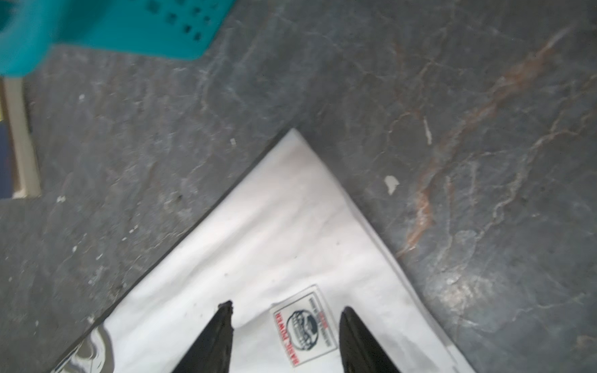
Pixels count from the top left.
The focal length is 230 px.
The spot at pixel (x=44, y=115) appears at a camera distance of 23.1cm.
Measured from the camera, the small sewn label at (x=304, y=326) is 16.6cm away.
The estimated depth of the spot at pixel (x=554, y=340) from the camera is 12.6cm.
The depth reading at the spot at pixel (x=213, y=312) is 18.8cm.
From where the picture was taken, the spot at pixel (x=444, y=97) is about 13.0cm away.
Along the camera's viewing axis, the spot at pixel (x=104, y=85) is 20.1cm out.
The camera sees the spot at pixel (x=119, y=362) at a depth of 23.1cm.
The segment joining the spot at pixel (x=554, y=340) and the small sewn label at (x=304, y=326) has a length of 13.7cm.
